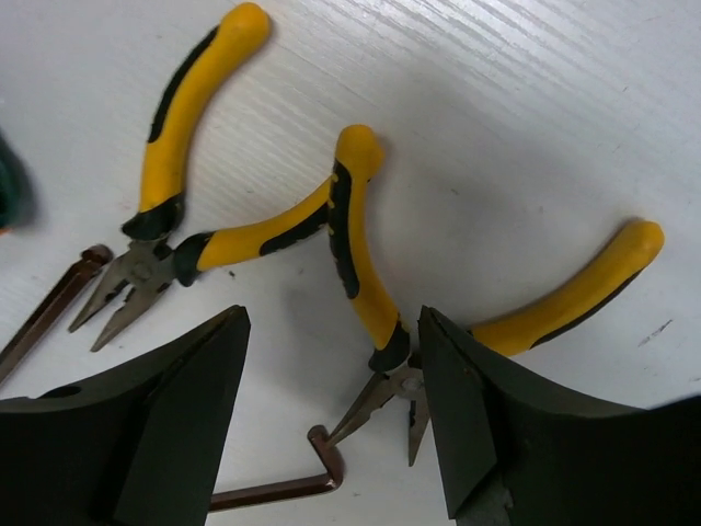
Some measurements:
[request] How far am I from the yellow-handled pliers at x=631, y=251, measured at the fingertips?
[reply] 10.3cm
